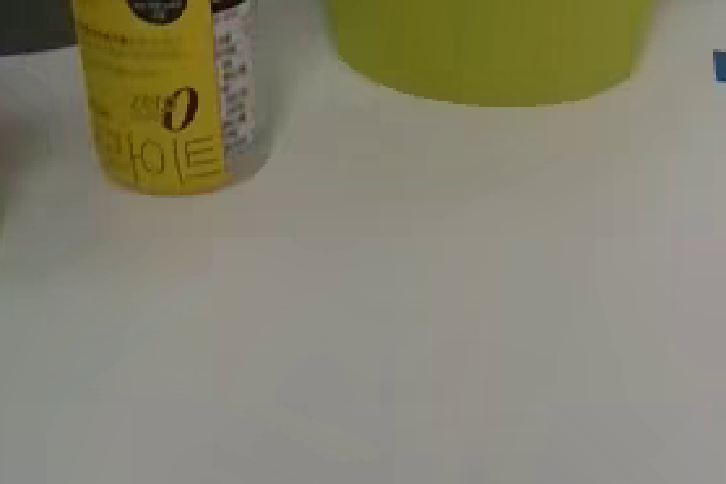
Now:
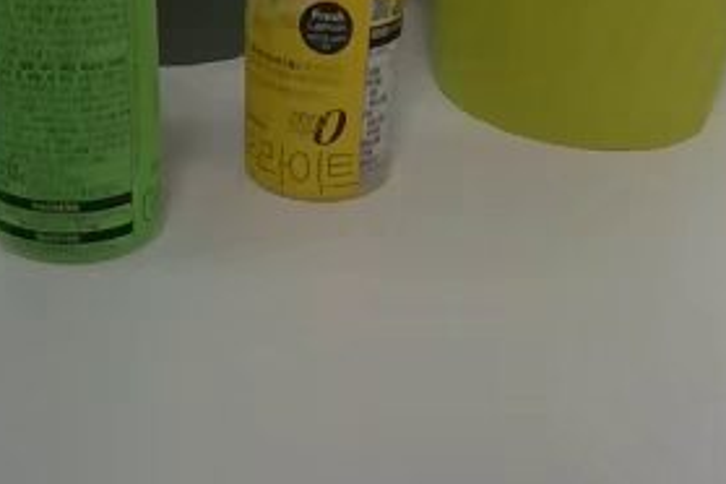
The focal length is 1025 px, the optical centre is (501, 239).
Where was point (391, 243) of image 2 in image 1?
[264, 237]
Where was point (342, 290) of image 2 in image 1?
[200, 300]
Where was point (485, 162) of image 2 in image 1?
[382, 132]
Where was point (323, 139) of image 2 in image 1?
[175, 124]
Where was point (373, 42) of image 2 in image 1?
[216, 6]
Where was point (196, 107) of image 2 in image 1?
[51, 97]
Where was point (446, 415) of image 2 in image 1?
[313, 446]
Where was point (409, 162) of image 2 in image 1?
[294, 139]
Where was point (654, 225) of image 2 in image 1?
[575, 188]
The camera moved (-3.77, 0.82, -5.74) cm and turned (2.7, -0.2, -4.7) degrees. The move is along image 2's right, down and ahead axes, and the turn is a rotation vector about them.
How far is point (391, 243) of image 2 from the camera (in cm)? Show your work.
In image 1: (264, 237)
Lens distortion: small
Without the rotation = (264, 237) rotated by (-2.7, 0.2, 4.7) degrees = (267, 266)
Parallax in x = 267 - 391 = -124 px
Pixels from centre = 267 - 501 = -234 px
Depth = (focal length * move right - pixels from centre * move ahead) / parallax = (1025 * (-3.77) - (-234) * (-5.74)) / (-124) = (-3864.25 - 1343.16) / (-124) = -5207.41 / (-124) = 42.0 cm
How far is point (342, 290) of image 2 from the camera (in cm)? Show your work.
In image 1: (200, 300)
Lens distortion: small
Without the rotation = (200, 300) rotated by (-2.7, 0.2, 4.7) degrees = (197, 324)
Parallax in x = 197 - 342 = -145 px
Pixels from centre = 197 - 501 = -304 px
Depth = (focal length * move right - pixels from centre * move ahead) / parallax = (1025 * (-3.77) - (-304) * (-5.74)) / (-145) = (-3864.25 - 1744.96) / (-145) = -5609.21 / (-145) = 38.7 cm
